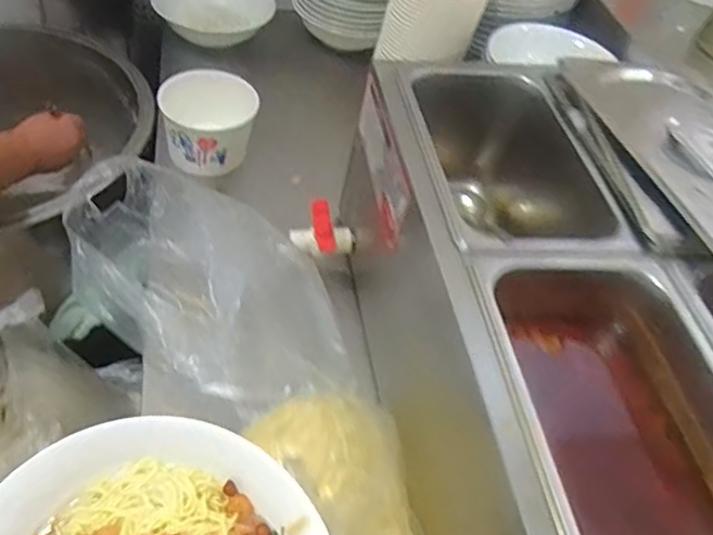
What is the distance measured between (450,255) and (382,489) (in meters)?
0.199

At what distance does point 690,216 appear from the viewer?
22.02 inches

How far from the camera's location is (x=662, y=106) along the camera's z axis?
0.656m

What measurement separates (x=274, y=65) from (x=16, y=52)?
0.414 m

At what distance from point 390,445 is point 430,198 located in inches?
8.44

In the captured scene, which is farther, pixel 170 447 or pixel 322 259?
pixel 322 259

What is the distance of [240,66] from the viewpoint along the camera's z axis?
108.8 centimetres

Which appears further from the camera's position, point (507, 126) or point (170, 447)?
point (507, 126)

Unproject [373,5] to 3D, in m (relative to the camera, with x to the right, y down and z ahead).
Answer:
(0.026, -0.437, 1.098)

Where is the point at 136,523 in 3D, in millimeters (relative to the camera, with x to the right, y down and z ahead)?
(-118, 137, 338)

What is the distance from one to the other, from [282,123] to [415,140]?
58.7 cm

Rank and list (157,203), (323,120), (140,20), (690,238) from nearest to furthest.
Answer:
(690,238), (157,203), (140,20), (323,120)

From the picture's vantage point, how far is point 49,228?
2.547 feet

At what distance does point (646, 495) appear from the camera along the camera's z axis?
492mm

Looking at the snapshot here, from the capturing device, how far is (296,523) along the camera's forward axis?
347 millimetres

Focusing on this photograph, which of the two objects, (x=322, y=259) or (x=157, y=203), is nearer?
(x=157, y=203)

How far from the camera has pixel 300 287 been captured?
658 millimetres

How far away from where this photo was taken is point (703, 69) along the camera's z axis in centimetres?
86.3

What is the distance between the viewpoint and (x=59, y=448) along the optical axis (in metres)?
0.340

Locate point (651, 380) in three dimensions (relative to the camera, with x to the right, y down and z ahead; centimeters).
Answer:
(22.0, 8.5, 52.4)

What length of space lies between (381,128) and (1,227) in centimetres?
46.3

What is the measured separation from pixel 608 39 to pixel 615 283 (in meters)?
0.518

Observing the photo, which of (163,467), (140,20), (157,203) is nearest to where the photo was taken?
(163,467)
